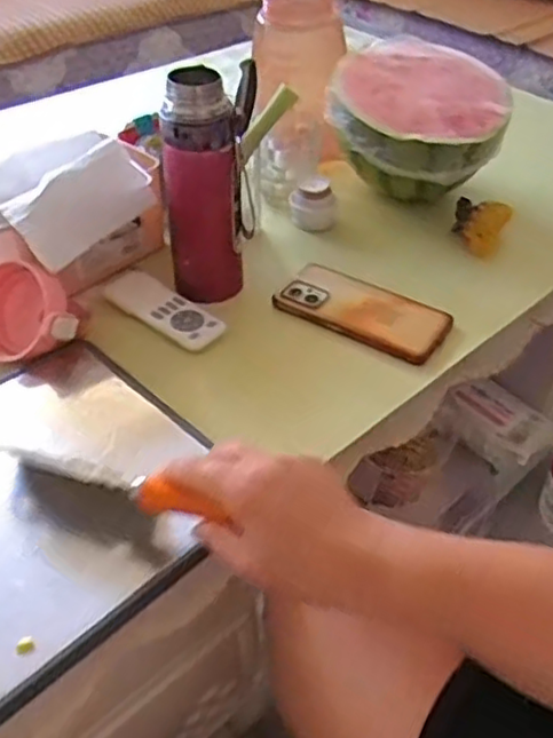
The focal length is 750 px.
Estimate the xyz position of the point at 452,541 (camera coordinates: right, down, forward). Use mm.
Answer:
(104, 101, 443)

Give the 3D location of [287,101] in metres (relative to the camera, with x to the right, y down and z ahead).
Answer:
(0.011, -0.266, 0.722)

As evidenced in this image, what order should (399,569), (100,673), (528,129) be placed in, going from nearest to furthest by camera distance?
1. (399,569)
2. (100,673)
3. (528,129)

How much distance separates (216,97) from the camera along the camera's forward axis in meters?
0.613

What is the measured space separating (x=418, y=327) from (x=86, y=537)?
331 mm

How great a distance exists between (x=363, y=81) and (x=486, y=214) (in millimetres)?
201

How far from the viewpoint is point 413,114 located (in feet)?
2.492

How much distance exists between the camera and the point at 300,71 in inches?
32.53

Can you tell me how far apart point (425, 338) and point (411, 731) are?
0.323 meters

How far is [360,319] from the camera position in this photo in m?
0.690

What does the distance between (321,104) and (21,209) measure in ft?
1.238

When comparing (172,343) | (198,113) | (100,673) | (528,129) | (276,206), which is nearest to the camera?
(100,673)

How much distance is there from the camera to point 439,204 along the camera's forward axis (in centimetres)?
85.2

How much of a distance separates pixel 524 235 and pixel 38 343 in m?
0.511

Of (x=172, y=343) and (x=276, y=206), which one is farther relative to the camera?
(x=276, y=206)

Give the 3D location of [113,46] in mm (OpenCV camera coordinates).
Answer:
(-348, -690, 1568)

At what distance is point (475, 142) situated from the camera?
2.458 ft

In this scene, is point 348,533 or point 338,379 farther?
point 338,379

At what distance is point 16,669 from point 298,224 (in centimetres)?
52.1

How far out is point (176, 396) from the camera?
26.06 inches

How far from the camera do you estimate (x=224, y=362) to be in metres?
0.671

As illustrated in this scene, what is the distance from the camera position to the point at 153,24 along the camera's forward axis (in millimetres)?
1580
